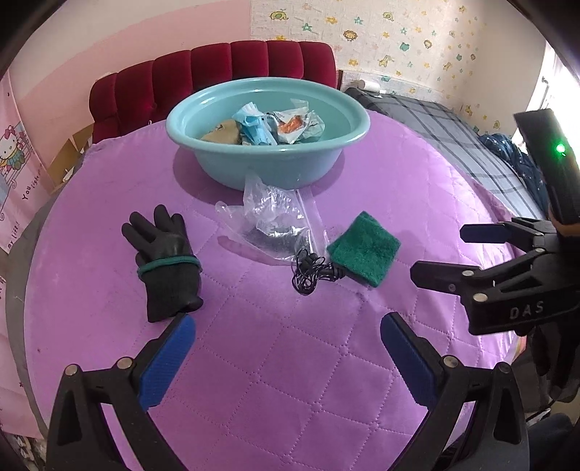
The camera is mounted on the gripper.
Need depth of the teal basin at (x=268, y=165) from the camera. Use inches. 8.1
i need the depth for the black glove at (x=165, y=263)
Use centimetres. 17.3
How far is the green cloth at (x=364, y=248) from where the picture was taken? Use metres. 0.231
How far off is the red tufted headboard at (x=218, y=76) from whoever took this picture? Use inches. 29.1
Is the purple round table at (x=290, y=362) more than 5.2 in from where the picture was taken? Yes
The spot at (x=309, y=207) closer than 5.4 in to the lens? No
